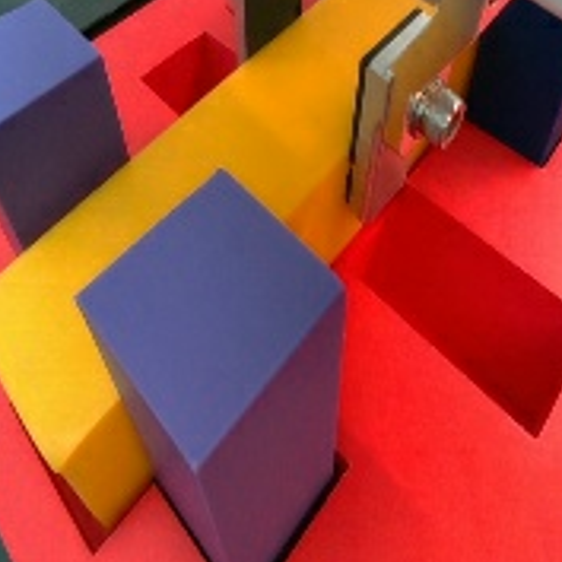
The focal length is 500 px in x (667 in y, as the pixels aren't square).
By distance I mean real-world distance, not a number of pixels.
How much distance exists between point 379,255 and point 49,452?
0.12 metres

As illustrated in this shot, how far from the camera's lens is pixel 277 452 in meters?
0.08

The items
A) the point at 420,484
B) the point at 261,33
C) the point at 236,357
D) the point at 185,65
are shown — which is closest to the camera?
the point at 236,357

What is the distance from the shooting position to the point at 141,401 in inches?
2.89

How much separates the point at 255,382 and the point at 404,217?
4.41 inches

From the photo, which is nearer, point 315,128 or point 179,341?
point 179,341

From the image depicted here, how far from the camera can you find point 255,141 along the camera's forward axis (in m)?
0.12

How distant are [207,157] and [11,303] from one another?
0.162 ft

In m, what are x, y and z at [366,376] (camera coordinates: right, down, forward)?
(0.022, 0.018, 0.130)

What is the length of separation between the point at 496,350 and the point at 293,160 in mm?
93

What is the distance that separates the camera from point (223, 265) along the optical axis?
0.08m

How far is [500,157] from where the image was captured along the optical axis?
0.539 feet

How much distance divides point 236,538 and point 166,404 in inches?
1.07

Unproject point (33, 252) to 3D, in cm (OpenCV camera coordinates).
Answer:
(-5.5, -0.5, 11.0)

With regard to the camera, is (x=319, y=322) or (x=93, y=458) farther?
(x=93, y=458)

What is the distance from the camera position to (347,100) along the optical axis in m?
0.13

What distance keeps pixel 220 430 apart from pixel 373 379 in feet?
0.23

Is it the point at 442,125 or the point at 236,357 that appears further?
the point at 442,125

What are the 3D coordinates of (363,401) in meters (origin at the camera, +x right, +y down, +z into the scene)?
(0.021, 0.023, 0.127)

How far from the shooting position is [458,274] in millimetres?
163

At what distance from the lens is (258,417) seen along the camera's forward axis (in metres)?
0.07

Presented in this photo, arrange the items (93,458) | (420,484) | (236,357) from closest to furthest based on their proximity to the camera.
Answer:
(236,357), (93,458), (420,484)

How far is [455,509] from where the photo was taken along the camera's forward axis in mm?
114
